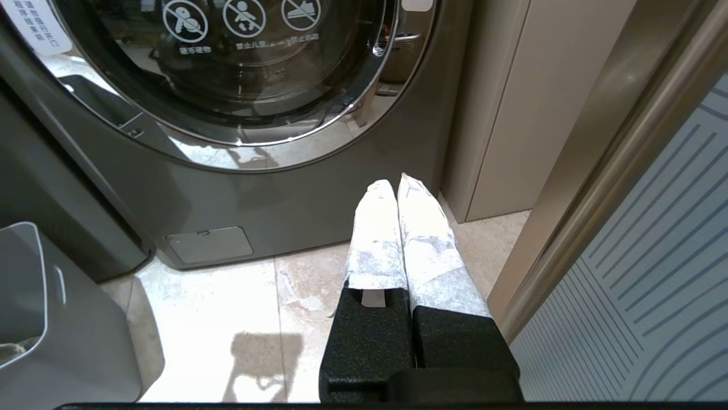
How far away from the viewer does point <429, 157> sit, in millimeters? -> 757 mm from the camera.
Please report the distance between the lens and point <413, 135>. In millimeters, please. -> Point <413, 135> sits about 694 mm away.
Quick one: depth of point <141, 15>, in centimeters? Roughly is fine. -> The camera is 46 cm from point <141, 15>.
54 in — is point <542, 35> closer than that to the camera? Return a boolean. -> True
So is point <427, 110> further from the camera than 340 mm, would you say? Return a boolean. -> True
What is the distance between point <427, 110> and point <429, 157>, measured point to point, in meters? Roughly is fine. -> Looks like 0.12 m.
